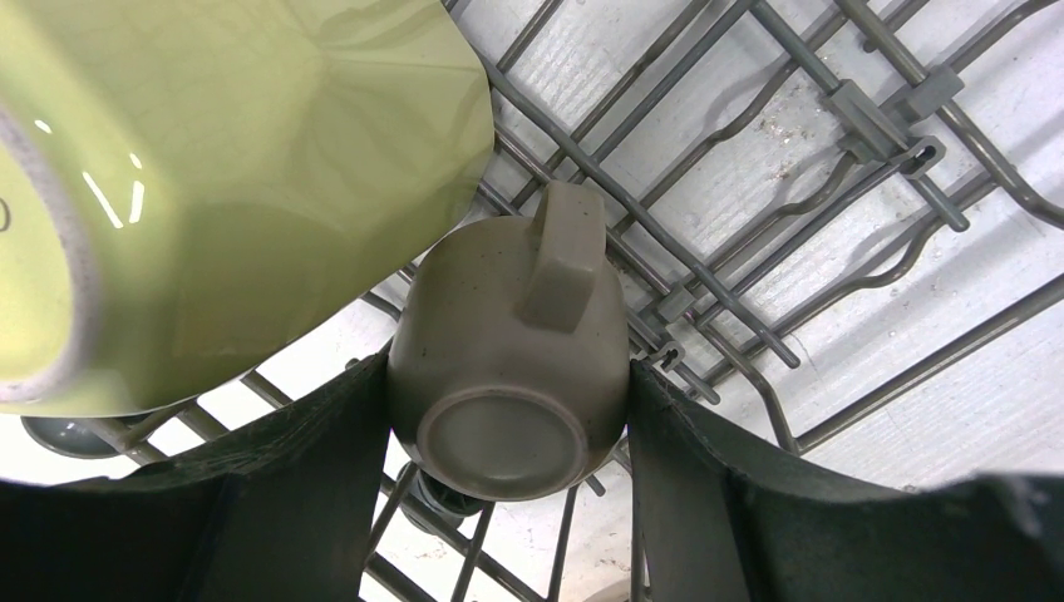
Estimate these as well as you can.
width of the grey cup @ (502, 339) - 2.2 in
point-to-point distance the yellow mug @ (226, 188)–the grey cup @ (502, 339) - 2.3 in
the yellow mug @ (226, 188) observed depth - 2.8 in
